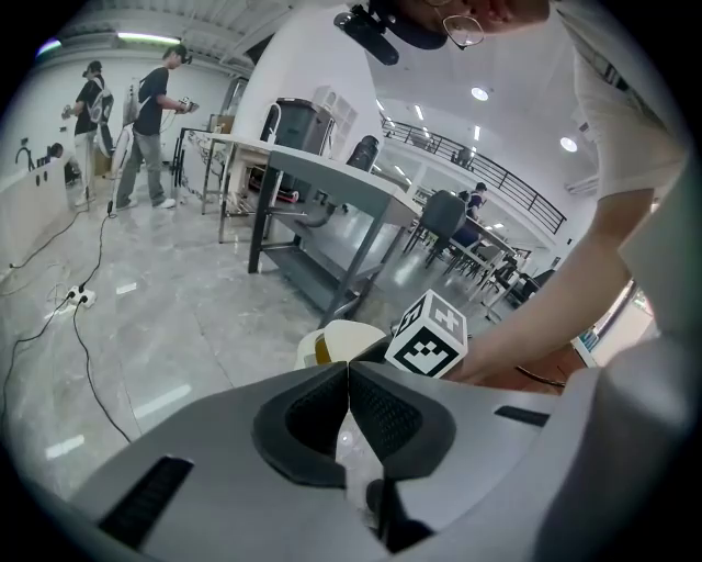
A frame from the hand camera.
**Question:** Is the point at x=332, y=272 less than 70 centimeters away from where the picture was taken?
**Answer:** No.

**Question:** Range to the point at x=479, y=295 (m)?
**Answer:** Around 2.097 meters.

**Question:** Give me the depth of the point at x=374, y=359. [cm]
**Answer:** Around 24.9 centimeters.

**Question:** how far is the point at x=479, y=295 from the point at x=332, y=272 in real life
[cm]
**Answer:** Around 232.3 centimeters.

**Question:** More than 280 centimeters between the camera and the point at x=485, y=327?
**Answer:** No.

